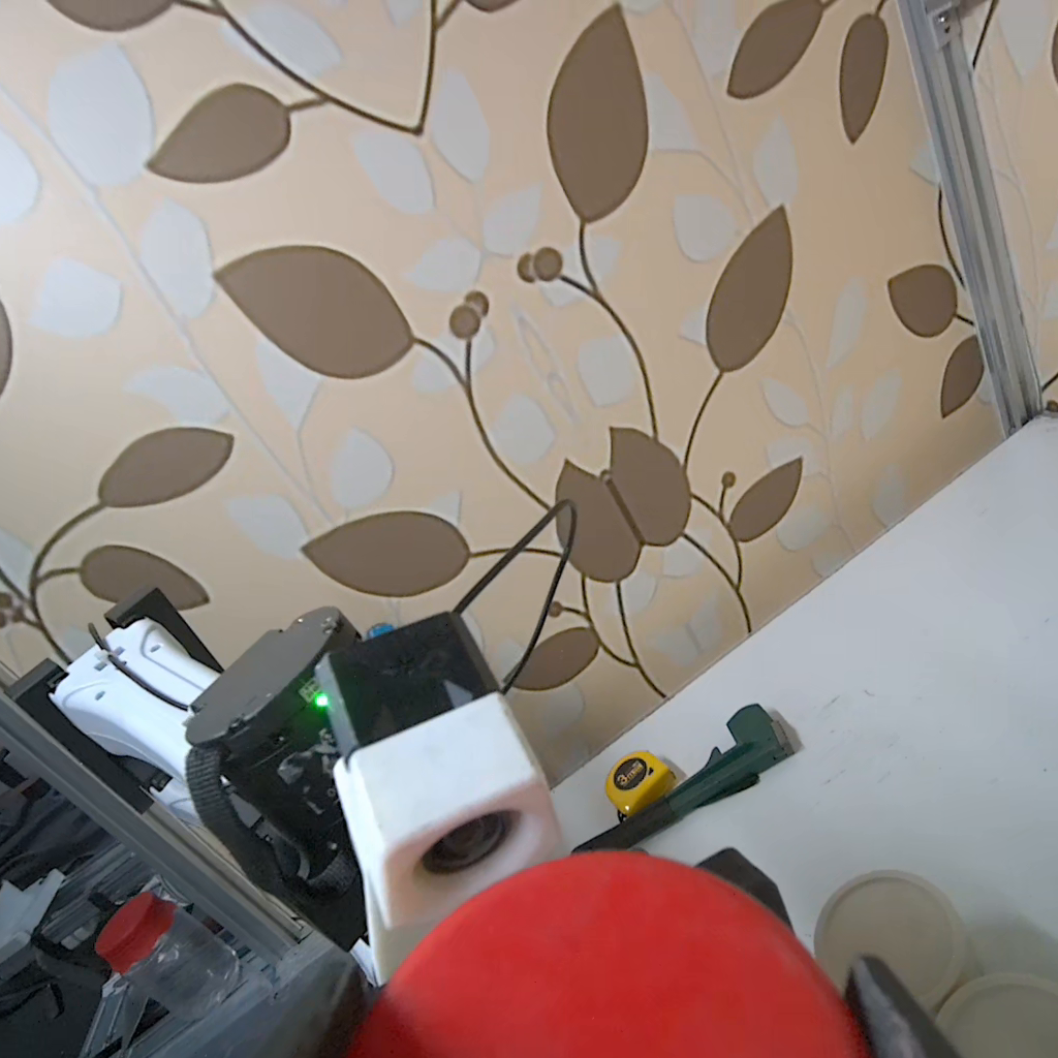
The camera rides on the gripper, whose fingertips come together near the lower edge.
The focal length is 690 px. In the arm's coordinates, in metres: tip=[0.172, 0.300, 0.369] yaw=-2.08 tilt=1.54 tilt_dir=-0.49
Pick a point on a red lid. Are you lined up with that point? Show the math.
Red lid: pixel (611, 1056)
Going straight down, the gripper lands at: (600, 1003)
Error right in the picture ~ 0.006 m
Error up in the picture ~ -0.014 m
Picture right, in the arm's axes = (cos(yaw), sin(yaw)) = (cos(-2.08), sin(-2.08)) = (-0.487, -0.873)
Picture up, in the arm's axes = (-sin(yaw), cos(yaw)) = (0.873, -0.487)
Move = error right * picture right + error up * picture up = 0.006 * (-0.487, -0.873) + (-0.014) * (0.873, -0.487) = (-0.015, 0.002) m
New position = tip + move = (0.172, 0.300) + (-0.015, 0.002) = (0.157, 0.302) m
Distance to move = sqrt((-0.015)**2 + 0.002**2) = 0.015 m
Lined up (within 0.02 m)? 0.015 < 0.02, so yes
